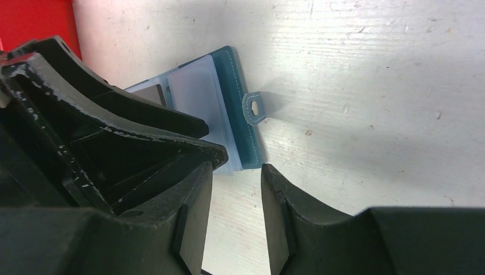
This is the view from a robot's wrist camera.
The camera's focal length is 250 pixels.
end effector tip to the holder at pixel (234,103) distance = 2.9 inches.
